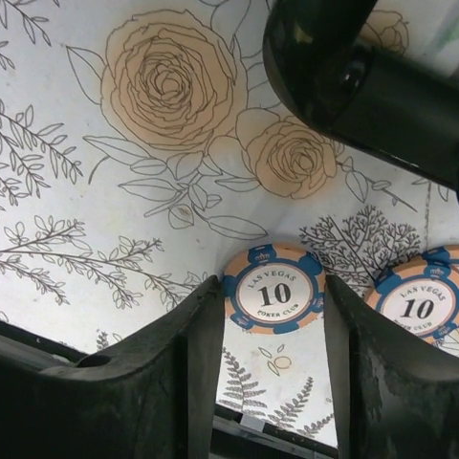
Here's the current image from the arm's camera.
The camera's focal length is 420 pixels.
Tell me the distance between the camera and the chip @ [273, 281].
149 millimeters
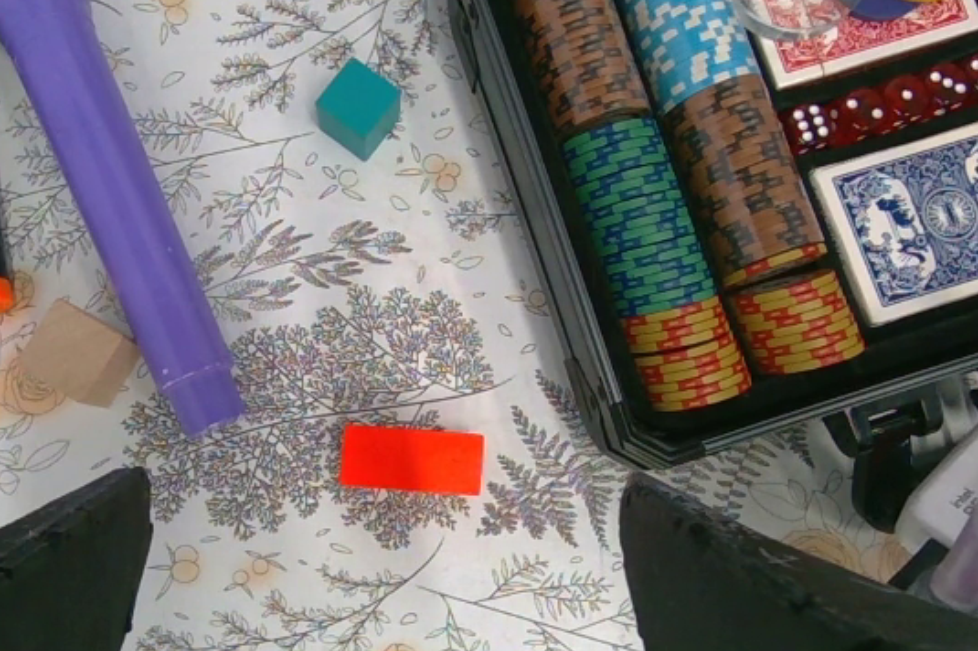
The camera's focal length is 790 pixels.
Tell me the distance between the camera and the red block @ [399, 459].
307 millimeters
